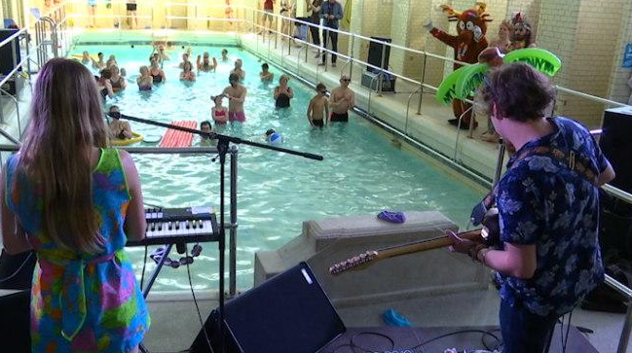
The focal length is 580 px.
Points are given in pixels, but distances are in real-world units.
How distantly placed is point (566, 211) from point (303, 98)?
1029 cm

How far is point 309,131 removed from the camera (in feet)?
31.6

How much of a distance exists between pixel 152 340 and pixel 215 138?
4.53 ft

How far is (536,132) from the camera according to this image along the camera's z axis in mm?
2051

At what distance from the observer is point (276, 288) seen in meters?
3.02

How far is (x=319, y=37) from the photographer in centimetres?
1541

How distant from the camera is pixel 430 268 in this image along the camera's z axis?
385 centimetres

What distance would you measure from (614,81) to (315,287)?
6.57 meters

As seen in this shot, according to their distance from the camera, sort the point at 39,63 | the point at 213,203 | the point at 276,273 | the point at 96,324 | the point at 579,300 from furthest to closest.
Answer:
the point at 39,63
the point at 213,203
the point at 276,273
the point at 579,300
the point at 96,324

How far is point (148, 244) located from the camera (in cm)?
254

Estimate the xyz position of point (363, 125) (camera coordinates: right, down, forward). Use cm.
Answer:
(82, -88, 1001)

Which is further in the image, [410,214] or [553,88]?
[410,214]

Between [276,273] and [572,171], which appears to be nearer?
[572,171]

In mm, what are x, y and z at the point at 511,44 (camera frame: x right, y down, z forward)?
(2629, -1781, 7797)

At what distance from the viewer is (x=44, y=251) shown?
175 cm

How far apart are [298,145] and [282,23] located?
12.2 metres

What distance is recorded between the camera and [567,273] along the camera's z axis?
2149mm

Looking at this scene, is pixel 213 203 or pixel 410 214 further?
pixel 213 203

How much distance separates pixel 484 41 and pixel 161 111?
19.1ft

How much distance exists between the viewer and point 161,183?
7213 mm

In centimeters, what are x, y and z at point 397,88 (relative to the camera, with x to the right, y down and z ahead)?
(158, -172, 1117)

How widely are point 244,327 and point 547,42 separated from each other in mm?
7258

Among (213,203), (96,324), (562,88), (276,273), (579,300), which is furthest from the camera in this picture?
(213,203)
